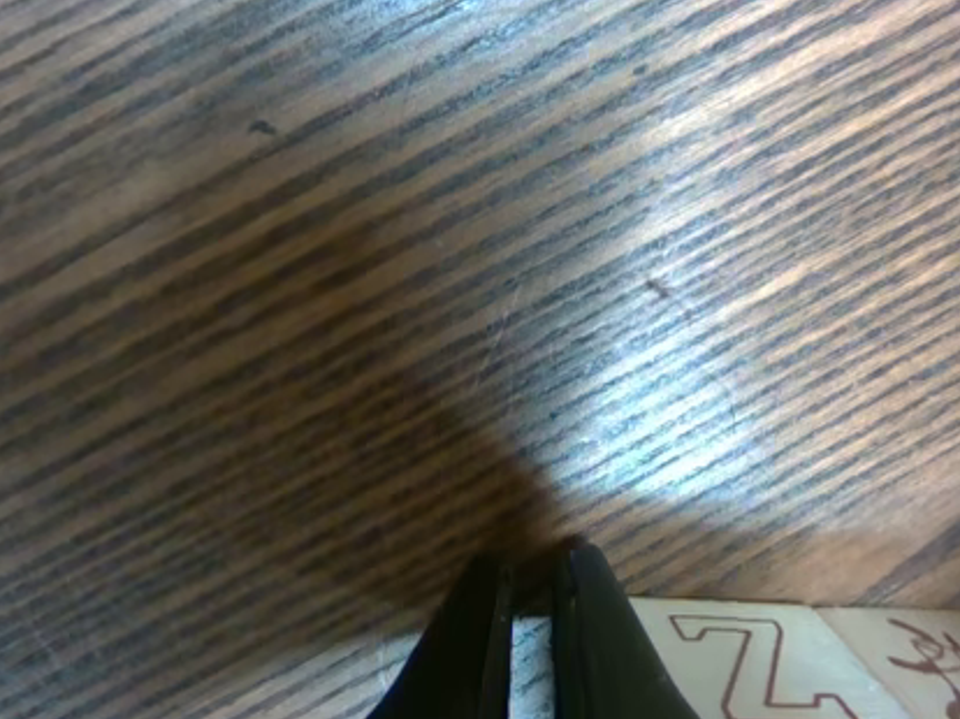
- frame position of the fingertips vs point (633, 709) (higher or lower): higher
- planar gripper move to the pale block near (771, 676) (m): 0.03 right; 0.00 down
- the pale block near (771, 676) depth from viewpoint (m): 0.09
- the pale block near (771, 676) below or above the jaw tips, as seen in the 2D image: below
